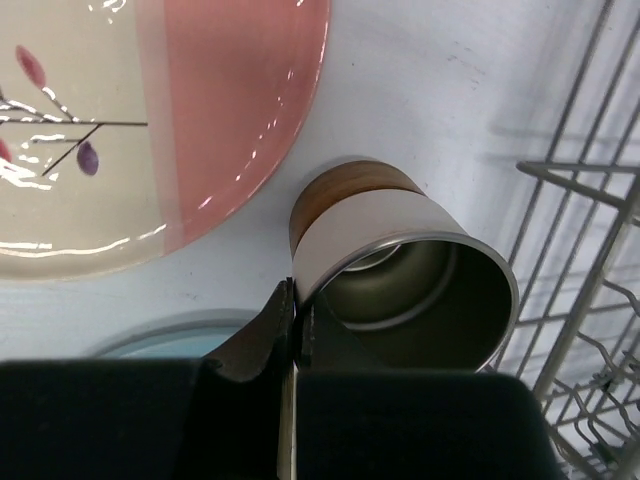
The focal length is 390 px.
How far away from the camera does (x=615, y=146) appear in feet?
0.880

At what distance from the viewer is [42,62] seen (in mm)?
129

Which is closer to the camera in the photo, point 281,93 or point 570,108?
point 281,93

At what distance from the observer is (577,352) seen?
0.369 metres

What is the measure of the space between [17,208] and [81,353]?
0.258 ft

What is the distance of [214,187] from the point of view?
0.558 ft

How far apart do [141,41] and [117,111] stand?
26mm

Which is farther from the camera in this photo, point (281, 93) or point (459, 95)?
point (459, 95)

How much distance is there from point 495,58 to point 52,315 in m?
0.250

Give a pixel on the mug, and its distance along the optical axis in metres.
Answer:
(401, 270), 0.189 metres

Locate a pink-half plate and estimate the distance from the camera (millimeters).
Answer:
[150,120], 149 millimeters

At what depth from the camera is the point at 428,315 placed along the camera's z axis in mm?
176

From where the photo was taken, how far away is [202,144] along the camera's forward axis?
6.31 inches

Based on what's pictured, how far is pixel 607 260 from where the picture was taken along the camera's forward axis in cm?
15.6

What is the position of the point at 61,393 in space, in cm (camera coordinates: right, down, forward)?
(-2.1, 1.2, 3.2)

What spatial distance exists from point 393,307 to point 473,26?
14.2cm

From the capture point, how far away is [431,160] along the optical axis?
216mm

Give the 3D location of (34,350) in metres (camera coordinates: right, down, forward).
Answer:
(-0.132, 0.050, 0.179)

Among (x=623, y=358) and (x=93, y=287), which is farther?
(x=623, y=358)
